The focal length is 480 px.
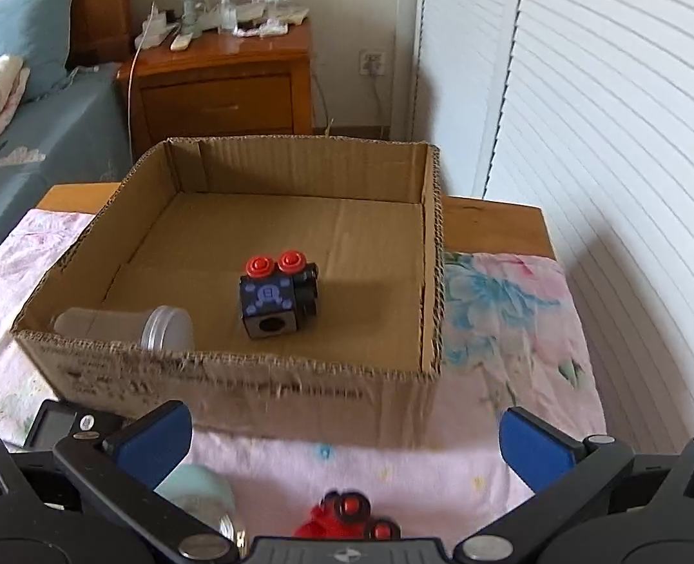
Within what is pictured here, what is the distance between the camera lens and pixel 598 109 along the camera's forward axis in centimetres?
45.4

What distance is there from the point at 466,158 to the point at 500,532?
1008 millimetres

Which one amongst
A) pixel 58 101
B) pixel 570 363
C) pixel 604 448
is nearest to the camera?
pixel 604 448

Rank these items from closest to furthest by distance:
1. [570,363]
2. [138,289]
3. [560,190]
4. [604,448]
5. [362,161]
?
[604,448] < [570,363] < [138,289] < [362,161] < [560,190]

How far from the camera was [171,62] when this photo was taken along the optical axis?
100.7cm

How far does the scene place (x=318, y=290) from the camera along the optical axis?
1.166 ft

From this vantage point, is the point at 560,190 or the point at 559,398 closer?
the point at 559,398

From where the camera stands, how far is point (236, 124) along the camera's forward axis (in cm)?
115.0

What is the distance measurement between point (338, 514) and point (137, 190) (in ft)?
1.012

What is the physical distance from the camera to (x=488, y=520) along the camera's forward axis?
0.781 feet

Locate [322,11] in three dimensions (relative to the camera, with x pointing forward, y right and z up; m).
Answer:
(1.316, -0.076, 0.836)

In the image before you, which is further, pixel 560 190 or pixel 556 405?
pixel 560 190

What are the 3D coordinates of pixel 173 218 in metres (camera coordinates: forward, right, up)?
(0.422, -0.161, 0.059)

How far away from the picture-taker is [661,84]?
34.1cm

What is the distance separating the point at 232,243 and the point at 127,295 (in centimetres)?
10.0

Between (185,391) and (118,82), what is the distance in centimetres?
109.4

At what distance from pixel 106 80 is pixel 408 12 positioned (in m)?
0.904

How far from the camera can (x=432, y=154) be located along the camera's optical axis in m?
0.385

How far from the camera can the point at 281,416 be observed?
9.98 inches

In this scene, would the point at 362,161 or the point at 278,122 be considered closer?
the point at 362,161

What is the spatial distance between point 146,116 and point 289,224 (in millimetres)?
895

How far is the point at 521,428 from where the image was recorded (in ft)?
0.380

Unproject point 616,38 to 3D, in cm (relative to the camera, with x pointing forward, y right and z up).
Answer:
(39.3, 27.7, 25.4)
